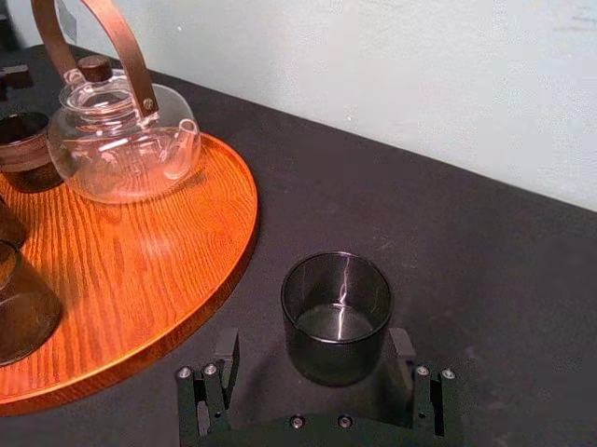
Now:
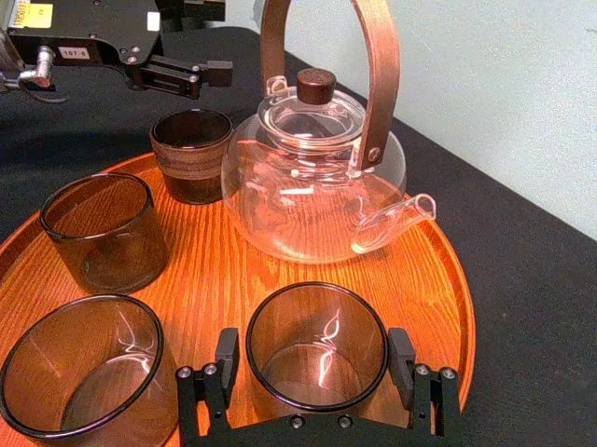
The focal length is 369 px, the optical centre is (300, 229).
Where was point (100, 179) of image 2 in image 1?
out of view
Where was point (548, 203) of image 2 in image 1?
[318, 117]
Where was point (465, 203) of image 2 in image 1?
[260, 133]
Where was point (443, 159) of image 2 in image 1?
[244, 108]
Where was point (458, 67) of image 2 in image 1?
[229, 35]
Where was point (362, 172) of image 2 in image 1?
[149, 120]
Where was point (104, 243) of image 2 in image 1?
out of view
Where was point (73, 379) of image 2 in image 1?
out of view
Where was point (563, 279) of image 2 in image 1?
[325, 161]
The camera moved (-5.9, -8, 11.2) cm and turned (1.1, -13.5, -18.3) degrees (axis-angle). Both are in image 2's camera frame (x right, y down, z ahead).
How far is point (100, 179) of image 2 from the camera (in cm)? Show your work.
In image 1: out of view, so can't triangulate
Estimated depth ≈ 26.0 cm
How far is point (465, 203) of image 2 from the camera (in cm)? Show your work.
In image 1: (260, 133)
Lens distortion: small
With the camera's turn undone = (260, 133) rotated by (-1.1, 13.5, 18.3) degrees = (377, 146)
Disparity in x = 377 - 465 = -88 px
Pixels from centre = 377 - 300 = 77 px
Depth = (focal length * move right - pixels from centre * move ahead) / disparity = (369 * (-5.9) - 77 * 11.2) / (-88) = (-2177.1 - 862.4) / (-88) = -3039.5 / (-88) = 34.5 cm
